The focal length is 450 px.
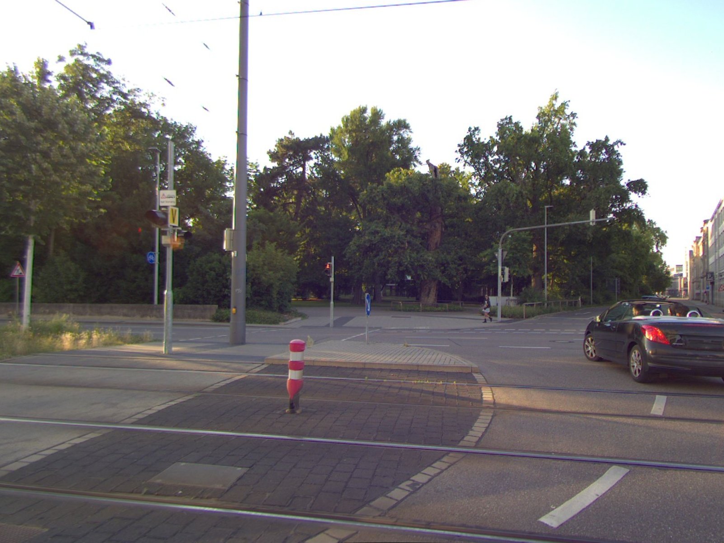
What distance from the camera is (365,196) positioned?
131 ft

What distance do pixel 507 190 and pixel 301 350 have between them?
28743 millimetres

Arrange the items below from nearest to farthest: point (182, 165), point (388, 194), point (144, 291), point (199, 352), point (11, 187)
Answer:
point (199, 352) < point (11, 187) < point (144, 291) < point (388, 194) < point (182, 165)

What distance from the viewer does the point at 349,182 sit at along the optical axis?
51.2 metres

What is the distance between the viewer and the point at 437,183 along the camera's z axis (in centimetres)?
3508

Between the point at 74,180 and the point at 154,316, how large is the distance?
12480 mm

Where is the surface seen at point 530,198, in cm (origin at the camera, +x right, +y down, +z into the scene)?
(1731, -717, 4455)

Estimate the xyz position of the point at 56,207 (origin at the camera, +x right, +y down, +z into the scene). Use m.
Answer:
(-8.48, -1.72, 13.10)

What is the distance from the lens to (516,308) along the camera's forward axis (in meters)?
28.3

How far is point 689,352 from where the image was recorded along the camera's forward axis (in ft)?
20.9

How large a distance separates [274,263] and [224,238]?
14.1m

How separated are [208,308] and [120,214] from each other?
26.6 feet

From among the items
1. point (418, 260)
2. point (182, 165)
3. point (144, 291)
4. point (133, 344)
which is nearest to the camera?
point (133, 344)

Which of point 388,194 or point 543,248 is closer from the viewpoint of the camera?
point 388,194

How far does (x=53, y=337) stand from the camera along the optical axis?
11891mm

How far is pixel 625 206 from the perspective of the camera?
1493 inches

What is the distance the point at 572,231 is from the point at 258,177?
35026 mm

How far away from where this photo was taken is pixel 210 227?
28.8m

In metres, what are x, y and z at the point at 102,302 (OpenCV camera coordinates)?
(-14.02, 1.63, 25.33)

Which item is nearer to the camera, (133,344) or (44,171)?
(133,344)

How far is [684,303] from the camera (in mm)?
7426

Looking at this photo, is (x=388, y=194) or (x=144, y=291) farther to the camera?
(x=388, y=194)

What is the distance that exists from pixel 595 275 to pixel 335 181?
135 ft
